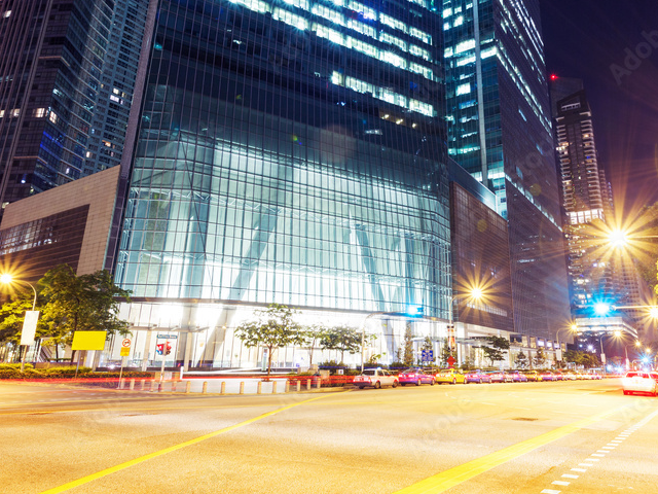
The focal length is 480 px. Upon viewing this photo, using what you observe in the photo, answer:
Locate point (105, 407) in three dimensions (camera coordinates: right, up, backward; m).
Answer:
(-8.33, -6.01, -19.80)

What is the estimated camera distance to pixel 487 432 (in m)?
13.0

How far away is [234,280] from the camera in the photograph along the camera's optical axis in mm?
65811

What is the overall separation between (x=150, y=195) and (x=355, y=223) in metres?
29.6

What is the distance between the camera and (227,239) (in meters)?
66.7

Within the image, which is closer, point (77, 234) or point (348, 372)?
point (348, 372)

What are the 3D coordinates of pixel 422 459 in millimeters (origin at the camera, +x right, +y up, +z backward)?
(1843, -4096, -9366)

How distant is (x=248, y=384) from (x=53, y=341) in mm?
21797

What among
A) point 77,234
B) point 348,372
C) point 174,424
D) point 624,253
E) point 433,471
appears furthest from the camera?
point 77,234

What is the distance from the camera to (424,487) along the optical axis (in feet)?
23.7

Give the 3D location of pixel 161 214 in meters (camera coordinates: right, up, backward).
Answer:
(-21.39, 4.39, -65.72)

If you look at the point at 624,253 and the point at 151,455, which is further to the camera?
the point at 624,253

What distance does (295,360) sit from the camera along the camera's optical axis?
227ft

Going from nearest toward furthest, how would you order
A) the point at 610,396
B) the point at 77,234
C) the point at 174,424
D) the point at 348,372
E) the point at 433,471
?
the point at 433,471
the point at 174,424
the point at 610,396
the point at 348,372
the point at 77,234

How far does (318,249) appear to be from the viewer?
72.6m

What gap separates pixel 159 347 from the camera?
3780 cm

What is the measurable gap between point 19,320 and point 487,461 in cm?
4974

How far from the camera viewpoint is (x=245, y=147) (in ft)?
233

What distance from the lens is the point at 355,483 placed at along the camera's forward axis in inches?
299

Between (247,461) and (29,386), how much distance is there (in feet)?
111

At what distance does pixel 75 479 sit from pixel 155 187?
62.4 metres

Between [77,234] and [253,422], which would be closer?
[253,422]

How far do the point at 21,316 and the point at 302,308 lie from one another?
3130 cm
